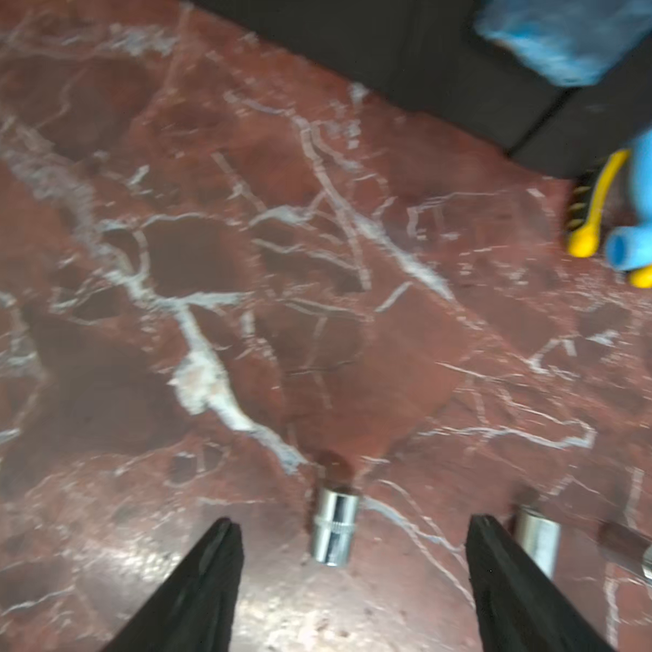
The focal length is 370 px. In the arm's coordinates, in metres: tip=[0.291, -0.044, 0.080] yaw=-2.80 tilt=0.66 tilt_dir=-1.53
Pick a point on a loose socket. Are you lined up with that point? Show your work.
Loose socket: pixel (335, 530)
Spot straight below the gripper: (319, 472)
Offset right in the image ≈ 0.006 m
Offset up in the image ≈ -0.020 m
Image right, in the arm's axes = (cos(yaw), sin(yaw)) = (cos(-2.80), sin(-2.80)) = (-0.942, -0.335)
Image up, in the arm's axes = (-sin(yaw), cos(yaw)) = (0.335, -0.942)
Move = offset right * image right + offset up * image up = 0.006 * (-0.942, -0.335) + (-0.020) * (0.335, -0.942) = (-0.012, 0.017) m
New position = tip + move = (0.291, -0.044) + (-0.012, 0.017) = (0.279, -0.027) m
Length of the move = sqrt((-0.012)^2 + 0.017^2) = 0.021 m
Lined up (within 0.02 m)? 0.021 >= 0.02, so no
